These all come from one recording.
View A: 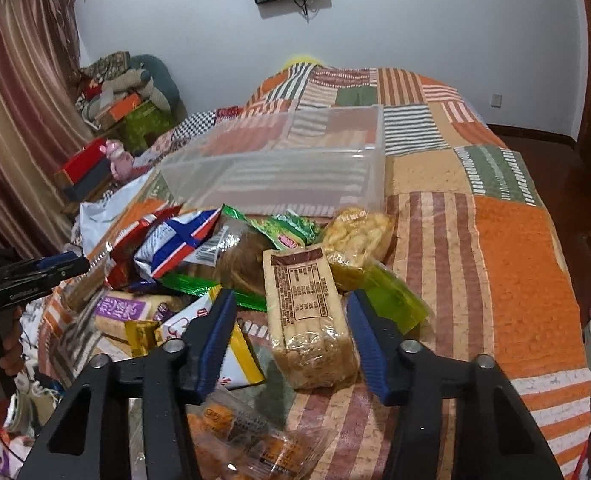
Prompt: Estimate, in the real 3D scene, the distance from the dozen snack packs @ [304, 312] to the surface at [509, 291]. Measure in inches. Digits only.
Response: 6

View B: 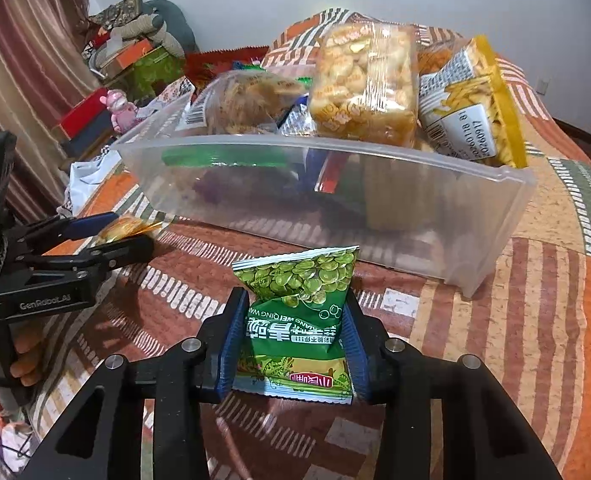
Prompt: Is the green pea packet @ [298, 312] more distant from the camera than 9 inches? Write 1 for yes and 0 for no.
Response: 0

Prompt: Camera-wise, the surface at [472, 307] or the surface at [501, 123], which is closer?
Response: surface at [501, 123]

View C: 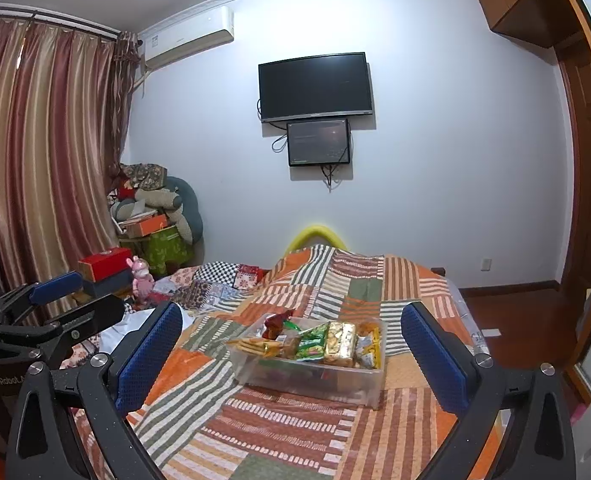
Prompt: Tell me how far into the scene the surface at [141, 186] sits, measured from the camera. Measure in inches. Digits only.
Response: 71

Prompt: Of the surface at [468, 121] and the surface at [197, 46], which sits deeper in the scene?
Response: surface at [197, 46]

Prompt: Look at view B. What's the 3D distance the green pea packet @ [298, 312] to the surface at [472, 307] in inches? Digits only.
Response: 4

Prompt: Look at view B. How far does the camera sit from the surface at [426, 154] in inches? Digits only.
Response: 3

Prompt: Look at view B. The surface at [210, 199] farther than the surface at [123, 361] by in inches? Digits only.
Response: 4

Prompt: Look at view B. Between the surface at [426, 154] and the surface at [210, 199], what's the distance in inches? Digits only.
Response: 5

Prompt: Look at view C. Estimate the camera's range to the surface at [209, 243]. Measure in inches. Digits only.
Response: 79

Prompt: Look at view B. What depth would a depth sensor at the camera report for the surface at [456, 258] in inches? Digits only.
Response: 4

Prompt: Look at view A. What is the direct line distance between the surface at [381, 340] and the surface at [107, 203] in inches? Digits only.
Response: 39

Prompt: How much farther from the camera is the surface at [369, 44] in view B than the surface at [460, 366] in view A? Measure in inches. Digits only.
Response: 1

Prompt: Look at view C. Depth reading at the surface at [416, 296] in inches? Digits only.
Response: 29

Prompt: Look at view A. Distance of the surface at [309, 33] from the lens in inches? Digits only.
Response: 46

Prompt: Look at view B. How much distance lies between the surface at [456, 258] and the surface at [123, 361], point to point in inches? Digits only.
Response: 5

